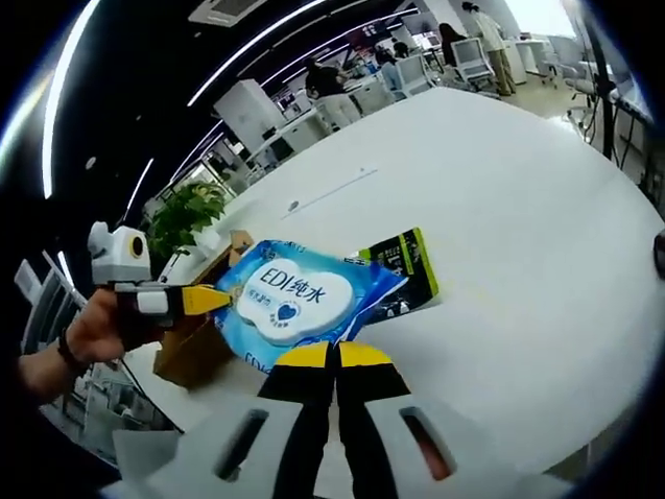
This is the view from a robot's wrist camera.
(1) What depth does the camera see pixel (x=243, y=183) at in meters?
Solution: Around 4.327 meters.
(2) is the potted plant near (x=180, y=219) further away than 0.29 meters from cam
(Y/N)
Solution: Y.
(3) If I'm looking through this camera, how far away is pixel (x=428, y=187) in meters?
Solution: Close to 0.333 meters.
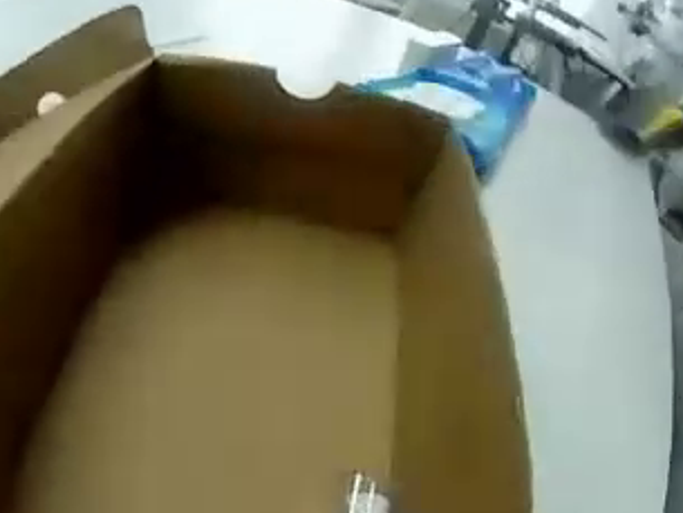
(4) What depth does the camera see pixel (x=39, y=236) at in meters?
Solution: Around 0.142 meters.
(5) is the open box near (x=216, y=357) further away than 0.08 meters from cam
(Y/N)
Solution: Y.
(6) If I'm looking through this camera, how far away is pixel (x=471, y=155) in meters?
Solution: Close to 0.340 meters.
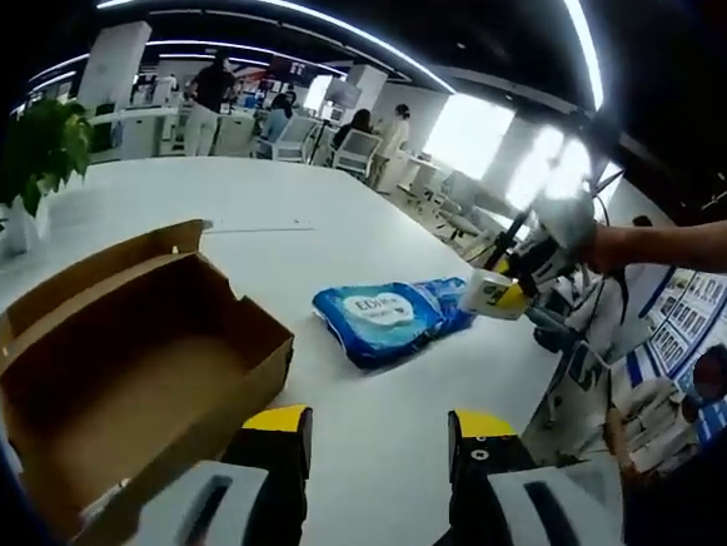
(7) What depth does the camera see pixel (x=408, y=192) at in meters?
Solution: Around 4.052 meters.
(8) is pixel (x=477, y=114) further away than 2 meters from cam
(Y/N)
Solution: Y.
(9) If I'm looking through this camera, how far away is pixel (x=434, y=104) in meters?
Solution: Close to 4.143 meters.
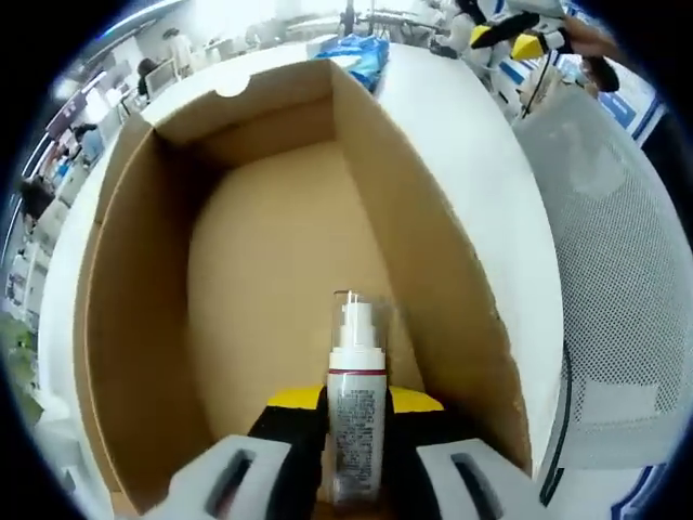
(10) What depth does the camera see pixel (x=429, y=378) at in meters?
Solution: Around 0.108 meters.
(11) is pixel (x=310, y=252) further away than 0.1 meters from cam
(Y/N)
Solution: Y.
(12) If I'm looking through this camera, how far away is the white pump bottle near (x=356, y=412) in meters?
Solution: Close to 0.091 meters.
